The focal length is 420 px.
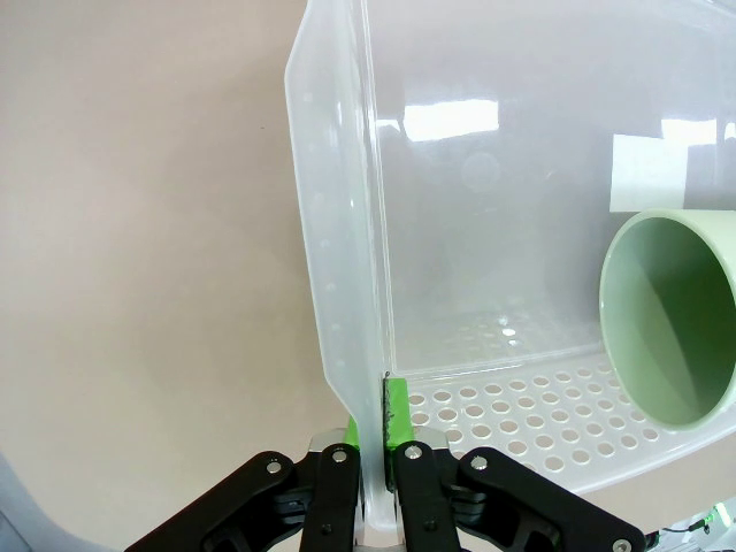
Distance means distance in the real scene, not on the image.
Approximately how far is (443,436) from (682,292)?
17.8 centimetres

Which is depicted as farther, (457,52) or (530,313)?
(530,313)

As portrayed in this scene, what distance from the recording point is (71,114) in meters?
0.17

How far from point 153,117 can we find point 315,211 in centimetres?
13.6

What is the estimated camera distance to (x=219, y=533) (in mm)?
75

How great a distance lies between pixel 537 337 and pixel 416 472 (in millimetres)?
147

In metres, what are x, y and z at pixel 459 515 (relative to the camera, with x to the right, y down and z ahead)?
(0.023, 0.058, 0.091)

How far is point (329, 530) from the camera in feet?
0.25

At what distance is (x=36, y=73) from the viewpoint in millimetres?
159

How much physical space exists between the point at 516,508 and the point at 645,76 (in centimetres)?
20.7

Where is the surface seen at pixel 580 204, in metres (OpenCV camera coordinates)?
(0.106, -0.039, 0.188)

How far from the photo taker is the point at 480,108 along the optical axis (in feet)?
0.56

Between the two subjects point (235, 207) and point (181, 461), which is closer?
point (235, 207)

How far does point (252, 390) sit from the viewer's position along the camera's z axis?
0.23m

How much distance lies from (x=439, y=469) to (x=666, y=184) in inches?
7.77

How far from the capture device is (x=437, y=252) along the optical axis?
0.20 metres

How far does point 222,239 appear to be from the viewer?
0.19 metres

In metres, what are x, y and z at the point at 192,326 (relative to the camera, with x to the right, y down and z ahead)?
(-0.095, 0.024, 0.212)

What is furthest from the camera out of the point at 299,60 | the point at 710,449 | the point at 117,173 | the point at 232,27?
the point at 710,449

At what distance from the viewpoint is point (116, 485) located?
0.901 feet

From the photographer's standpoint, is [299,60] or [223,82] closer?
[299,60]

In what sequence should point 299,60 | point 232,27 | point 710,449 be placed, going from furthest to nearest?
point 710,449, point 232,27, point 299,60

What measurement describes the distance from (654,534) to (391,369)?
0.59 metres
